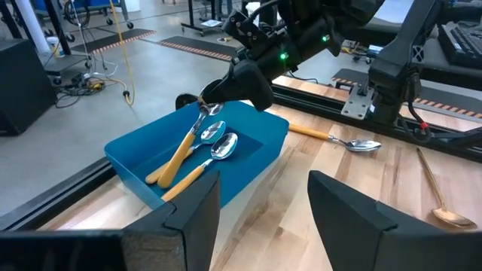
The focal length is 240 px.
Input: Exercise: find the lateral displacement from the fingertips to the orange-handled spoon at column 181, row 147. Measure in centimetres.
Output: left 11.2
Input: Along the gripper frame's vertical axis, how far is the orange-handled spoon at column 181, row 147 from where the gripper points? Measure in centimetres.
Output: down 9.5
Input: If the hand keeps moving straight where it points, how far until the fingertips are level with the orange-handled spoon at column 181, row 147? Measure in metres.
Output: 0.272
